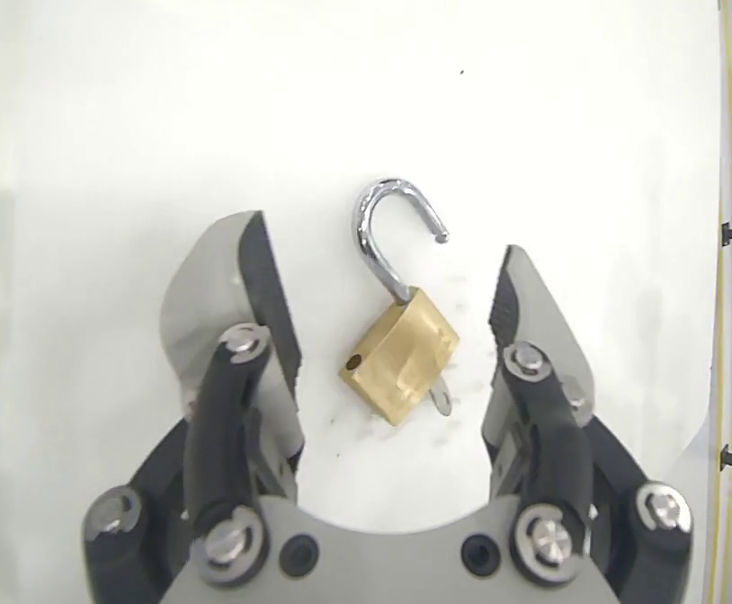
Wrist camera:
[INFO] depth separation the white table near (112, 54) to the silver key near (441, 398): 3.5 inches
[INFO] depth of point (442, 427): 8.0 inches
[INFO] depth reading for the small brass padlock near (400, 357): 6.6 inches
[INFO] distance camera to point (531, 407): 3.1 inches
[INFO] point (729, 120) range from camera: 87.6 inches
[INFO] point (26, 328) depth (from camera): 4.4 inches
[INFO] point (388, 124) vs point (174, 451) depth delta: 2.9 inches
